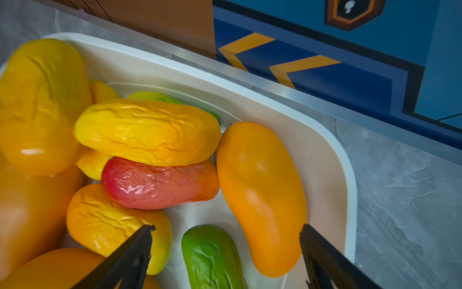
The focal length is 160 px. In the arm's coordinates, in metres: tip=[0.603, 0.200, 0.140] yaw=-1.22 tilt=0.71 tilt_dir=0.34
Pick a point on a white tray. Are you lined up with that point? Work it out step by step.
White tray: pixel (324, 174)
Where the gripper would land if lowered straight down: (225, 207)
Gap right in the image ≈ 0.100 m
Gap up in the image ≈ 0.036 m
Image right, in the arm's axes = (cos(yaw), sin(yaw)) = (cos(-1.22), sin(-1.22)) = (0.344, -0.939)
Image up, in the arm's axes = (-sin(yaw), cos(yaw)) = (0.939, 0.344)
Move = gap right × image right + gap up × image up = 0.100 × (0.344, -0.939) + 0.036 × (0.939, 0.344) = (0.068, -0.082) m
Goal = tip + move = (0.603, 0.200) + (0.068, -0.082) = (0.671, 0.118) m
Distance to move = √(0.068² + (-0.082)²) = 0.107 m
Lined up (within 0.02 m)? 0.107 ≥ 0.02, so no
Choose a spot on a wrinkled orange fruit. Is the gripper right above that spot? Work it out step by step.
Wrinkled orange fruit: pixel (112, 220)
Where the gripper would land if lowered straight down: (225, 207)
Gap right in the image ≈ -0.111 m
Gap up in the image ≈ -0.007 m
Image right, in the arm's axes = (cos(yaw), sin(yaw)) = (cos(-1.22), sin(-1.22)) = (0.344, -0.939)
Image up, in the arm's axes = (-sin(yaw), cos(yaw)) = (0.939, 0.344)
Move = gap right × image right + gap up × image up = -0.111 × (0.344, -0.939) + (-0.007) × (0.939, 0.344) = (-0.045, 0.102) m
Goal = tip + move = (0.603, 0.200) + (-0.045, 0.102) = (0.558, 0.302) m
Distance to move = √((-0.045)² + 0.102²) = 0.111 m
Lined up (within 0.02 m)? 0.111 ≥ 0.02, so no
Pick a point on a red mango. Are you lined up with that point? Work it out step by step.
Red mango: pixel (160, 184)
Where the gripper would land if lowered straight down: (225, 207)
Gap right in the image ≈ -0.063 m
Gap up in the image ≈ 0.025 m
Image right, in the arm's axes = (cos(yaw), sin(yaw)) = (cos(-1.22), sin(-1.22)) = (0.344, -0.939)
Image up, in the arm's axes = (-sin(yaw), cos(yaw)) = (0.939, 0.344)
Move = gap right × image right + gap up × image up = -0.063 × (0.344, -0.939) + 0.025 × (0.939, 0.344) = (0.002, 0.068) m
Goal = tip + move = (0.603, 0.200) + (0.002, 0.068) = (0.605, 0.268) m
Distance to move = √(0.002² + 0.068²) = 0.068 m
Lined up (within 0.02 m)? 0.068 ≥ 0.02, so no
